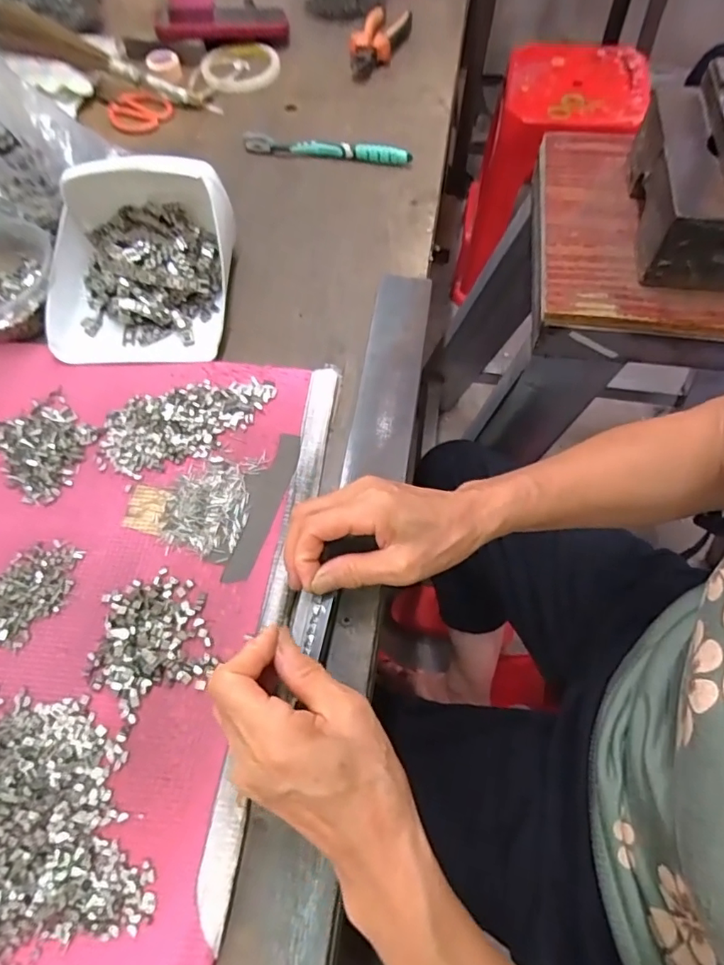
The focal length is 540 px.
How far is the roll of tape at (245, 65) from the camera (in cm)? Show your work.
Edges: (200, 72), (280, 65)
Physical size across the line of sight ≈ 10.2 cm
Size in the image = √((280 - 200)² + (72 - 65)²) = 80 px
Depth = focal length · physical size / size in the image = 540 · 10.2 / 80 = 68.8 cm
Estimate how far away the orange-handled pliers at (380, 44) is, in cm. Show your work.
Edges: (408, 10), (354, 80)
Physical size across the line of sight ≈ 11.5 cm
Size in the image = √((408 - 354)² + (80 - 10)²) = 88 px
Depth = focal length · physical size / size in the image = 540 · 11.5 / 88 = 70.6 cm
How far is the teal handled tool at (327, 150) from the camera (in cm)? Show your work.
Edges: (243, 142), (412, 157)
Physical size across the line of sight ≈ 18.7 cm
Size in the image = √((412 - 243)² + (157 - 142)²) = 170 px
Depth = focal length · physical size / size in the image = 540 · 18.7 / 170 = 59.4 cm
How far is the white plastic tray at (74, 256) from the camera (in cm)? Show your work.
Edges: (141, 154), (141, 363)
Physical size across the line of sight ≈ 18.3 cm
Size in the image = 363 - 154 = 209 px
Depth = focal length · physical size / size in the image = 540 · 18.3 / 209 = 47.3 cm
